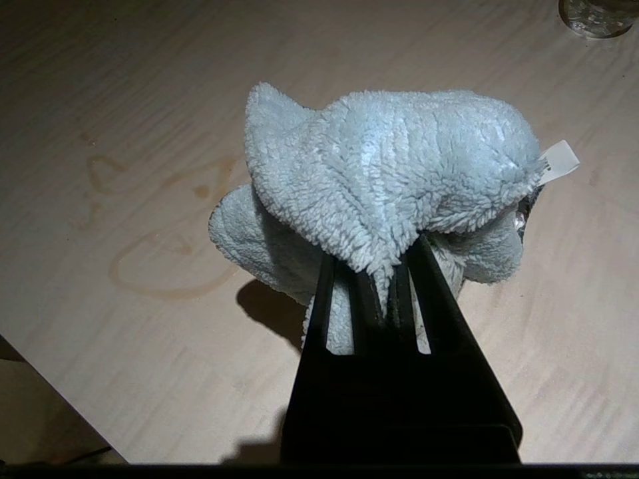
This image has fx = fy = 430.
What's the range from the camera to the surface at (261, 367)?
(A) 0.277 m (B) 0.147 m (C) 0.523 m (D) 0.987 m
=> (A)
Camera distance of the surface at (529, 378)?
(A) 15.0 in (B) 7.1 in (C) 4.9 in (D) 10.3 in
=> (D)
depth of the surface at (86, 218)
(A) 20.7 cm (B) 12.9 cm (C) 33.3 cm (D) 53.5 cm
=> (C)
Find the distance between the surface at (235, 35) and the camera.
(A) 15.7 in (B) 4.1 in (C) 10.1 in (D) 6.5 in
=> (A)
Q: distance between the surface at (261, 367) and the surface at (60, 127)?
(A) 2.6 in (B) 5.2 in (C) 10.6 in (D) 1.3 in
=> (C)
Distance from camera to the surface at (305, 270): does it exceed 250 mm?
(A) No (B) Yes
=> (A)
